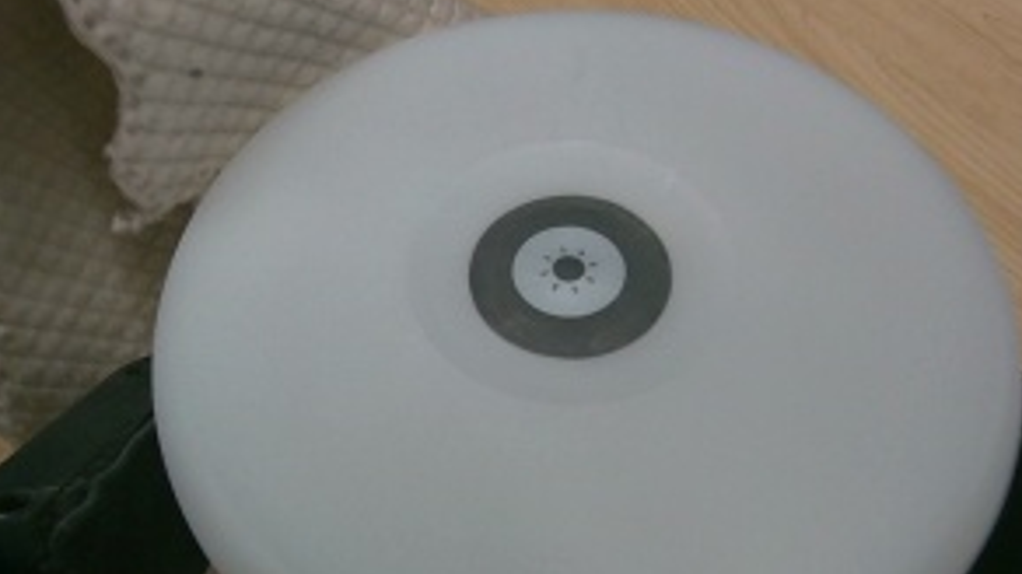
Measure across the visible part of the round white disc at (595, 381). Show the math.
True size ≈ 7.7 cm
Edges: (155, 381), (1020, 381)
Apparent size = 1020 - 155 = 865 px
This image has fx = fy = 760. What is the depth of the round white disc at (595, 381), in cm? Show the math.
Distance = focal length · true size / apparent size = 760 · 7.7 / 865 = 6.8 cm
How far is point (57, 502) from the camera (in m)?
0.06
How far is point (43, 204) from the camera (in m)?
0.10
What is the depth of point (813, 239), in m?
0.07
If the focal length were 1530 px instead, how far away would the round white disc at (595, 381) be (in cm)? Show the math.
Distance = focal length · true size / apparent size = 1530 · 7.7 / 865 = 13.6 cm
